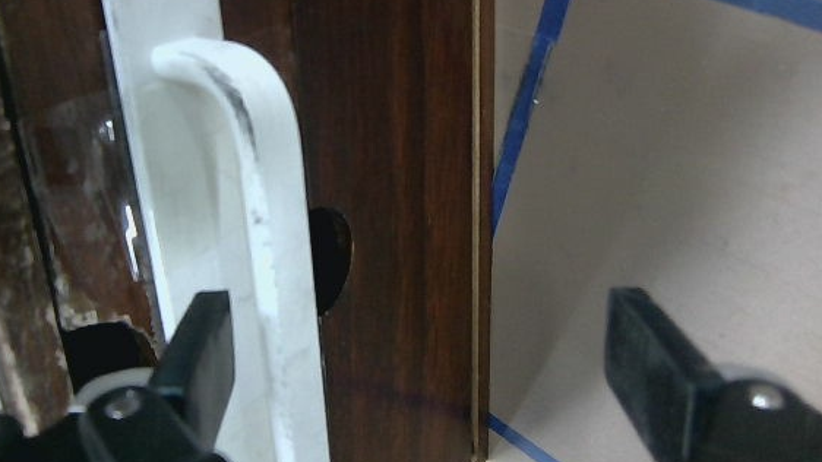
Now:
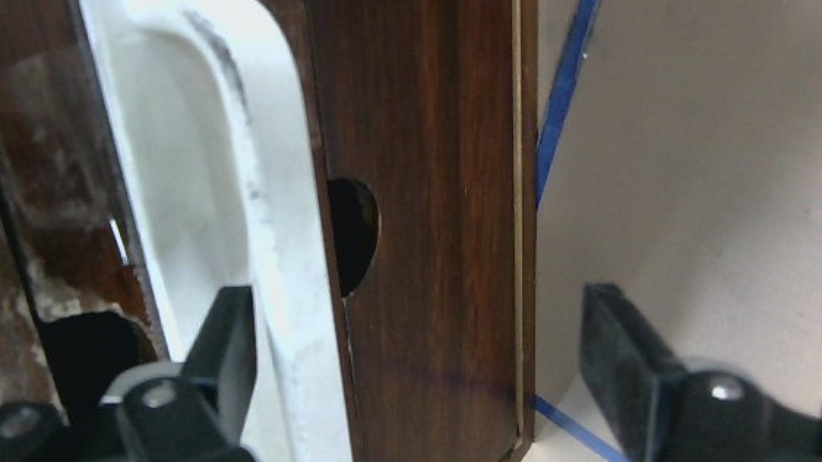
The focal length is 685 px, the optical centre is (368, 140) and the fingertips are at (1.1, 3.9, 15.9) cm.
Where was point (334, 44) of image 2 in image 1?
[317, 89]
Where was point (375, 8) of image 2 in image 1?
[354, 57]
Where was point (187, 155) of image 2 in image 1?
[194, 186]
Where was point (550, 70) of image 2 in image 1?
[505, 114]
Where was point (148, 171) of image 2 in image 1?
[161, 200]
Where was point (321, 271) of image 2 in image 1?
[310, 288]
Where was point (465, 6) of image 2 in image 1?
[431, 55]
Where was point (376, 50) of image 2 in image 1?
[353, 94]
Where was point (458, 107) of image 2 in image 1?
[423, 145]
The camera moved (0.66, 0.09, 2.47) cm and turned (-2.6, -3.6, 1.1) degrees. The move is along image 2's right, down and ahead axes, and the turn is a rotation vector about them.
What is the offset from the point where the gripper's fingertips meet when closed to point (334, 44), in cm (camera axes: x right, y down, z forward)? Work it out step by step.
In image 1: (317, 89)
Lens distortion: small
Without the rotation = (317, 89) rotated by (2.6, 3.6, -1.1) degrees = (359, 58)
Parallax in x = 359 - 334 = 25 px
Pixels from centre = 359 - 368 = -9 px
Depth = (focal length * move right - pixels from centre * move ahead) / parallax = (685 * 0.66 - (-9) * 2.47) / 25 = (452.1 - (-22.23)) / 25 = 474.33 / 25 = 19.0 cm
Right of the camera = (x - centre x) * depth / focal length = (334 - 368) * 19.0 / 685 = -0.9 cm
Down from the camera = (y - centre y) * depth / focal length = (44 - 140) * 19.0 / 685 = -2.7 cm
Offset = (right, down, depth) - fingertips = (-0.9, -2.7, 19.0) - (1.1, 3.9, 15.9) = (-2.0, -6.6, 3.1) cm
Between the fingers? no
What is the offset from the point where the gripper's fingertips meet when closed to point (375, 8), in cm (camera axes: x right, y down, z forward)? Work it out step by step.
In image 1: (354, 57)
Lens distortion: small
Without the rotation = (354, 57) rotated by (2.6, 3.6, -1.1) degrees = (395, 25)
Parallax in x = 395 - 375 = 20 px
Pixels from centre = 395 - 368 = 27 px
Depth = (focal length * move right - pixels from centre * move ahead) / parallax = (685 * 0.66 - 27 * 2.47) / 20 = (452.1 - 66.69) / 20 = 385.41 / 20 = 19.3 cm
Right of the camera = (x - centre x) * depth / focal length = (375 - 368) * 19.3 / 685 = 0.2 cm
Down from the camera = (y - centre y) * depth / focal length = (8 - 140) * 19.3 / 685 = -3.7 cm
Offset = (right, down, depth) - fingertips = (0.2, -3.7, 19.3) - (1.1, 3.9, 15.9) = (-0.9, -7.6, 3.4) cm
Between the fingers? no
